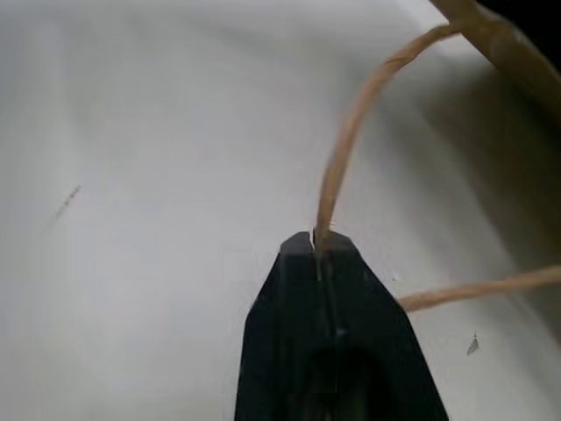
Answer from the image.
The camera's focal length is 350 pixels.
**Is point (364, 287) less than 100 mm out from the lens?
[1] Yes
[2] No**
1

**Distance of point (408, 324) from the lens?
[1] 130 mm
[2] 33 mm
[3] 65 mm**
3

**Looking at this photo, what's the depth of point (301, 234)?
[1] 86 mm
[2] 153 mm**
1

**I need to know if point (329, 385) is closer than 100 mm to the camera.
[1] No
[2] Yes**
2

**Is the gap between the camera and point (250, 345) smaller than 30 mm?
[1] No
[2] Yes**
1

